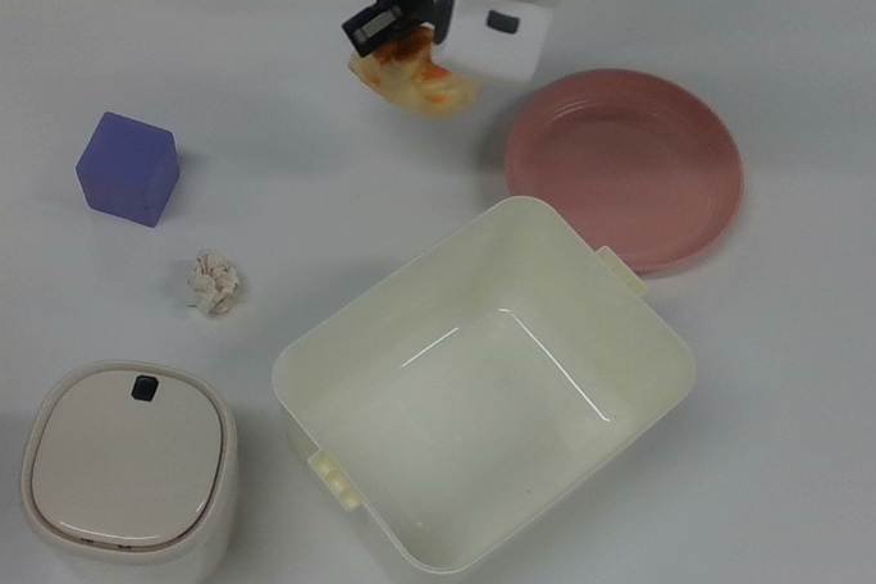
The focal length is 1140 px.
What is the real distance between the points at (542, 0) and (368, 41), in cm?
14.0
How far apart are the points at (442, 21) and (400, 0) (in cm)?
8.6
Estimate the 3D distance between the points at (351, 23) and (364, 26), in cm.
0.9
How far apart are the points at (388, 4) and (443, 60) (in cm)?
10.5
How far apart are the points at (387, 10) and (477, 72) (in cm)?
11.5
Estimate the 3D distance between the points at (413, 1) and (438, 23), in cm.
7.0
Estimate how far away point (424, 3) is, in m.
0.74
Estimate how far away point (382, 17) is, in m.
0.78
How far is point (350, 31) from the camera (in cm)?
78.0
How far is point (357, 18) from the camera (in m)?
0.78
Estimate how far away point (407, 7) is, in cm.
75.5
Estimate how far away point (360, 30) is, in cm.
77.9
